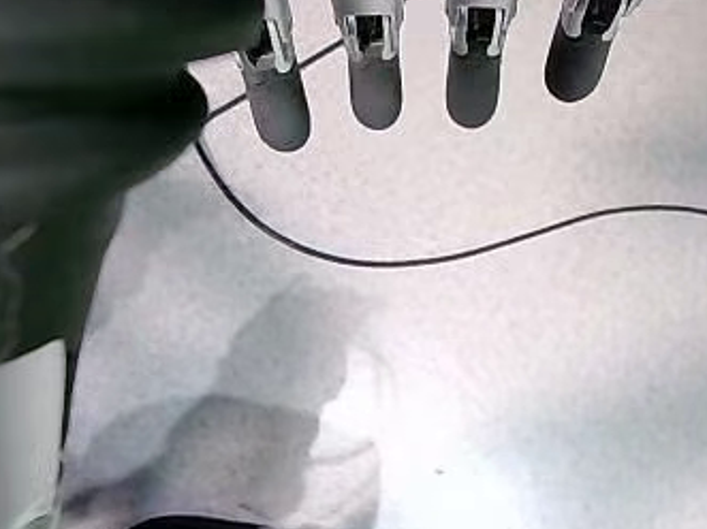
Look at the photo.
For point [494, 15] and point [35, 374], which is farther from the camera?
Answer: Point [494, 15].
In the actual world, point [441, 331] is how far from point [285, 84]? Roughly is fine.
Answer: It's about 39 centimetres.
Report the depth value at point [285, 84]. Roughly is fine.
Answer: That's 17 centimetres.
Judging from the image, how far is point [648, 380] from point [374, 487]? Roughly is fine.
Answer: 23 centimetres or so.
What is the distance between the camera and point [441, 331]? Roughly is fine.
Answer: I'd say 53 centimetres.
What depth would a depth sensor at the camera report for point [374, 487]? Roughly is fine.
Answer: I'd say 51 centimetres.
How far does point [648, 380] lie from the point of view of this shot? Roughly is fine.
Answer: 52 centimetres.
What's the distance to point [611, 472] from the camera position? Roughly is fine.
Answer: 51 centimetres, roughly.
